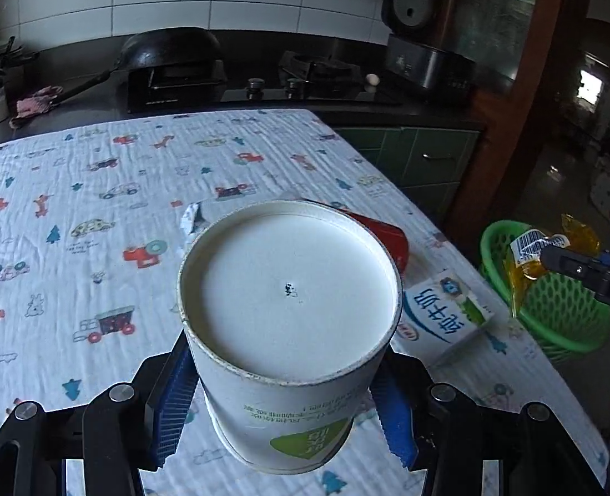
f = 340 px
what depth is pixel (x=236, y=223) at
A. 18 millimetres
B. 190 millimetres
C. 87 millimetres
D. 40 millimetres
C. 87 millimetres
How much further away from here is pixel (x=485, y=221) than pixel (x=370, y=451)?
A. 217 millimetres
B. 101 millimetres
C. 466 millimetres
D. 1002 millimetres
D. 1002 millimetres
what is distance of pixel (x=277, y=249) to the camera
A. 22 millimetres
B. 84 millimetres
C. 43 millimetres
D. 161 millimetres
B. 84 millimetres
Estimate the distance from the camera to pixel (x=464, y=268).
A. 2157 millimetres
B. 1196 millimetres
C. 368 millimetres
D. 663 millimetres
C. 368 millimetres
Distance between pixel (x=485, y=221) and pixel (x=236, y=223) please
A. 2860 millimetres
B. 1953 millimetres
C. 1333 millimetres
D. 4188 millimetres
C. 1333 millimetres
i need the depth for pixel (x=116, y=279)
A. 275 millimetres
B. 171 millimetres
C. 106 millimetres
D. 66 millimetres
A. 275 millimetres
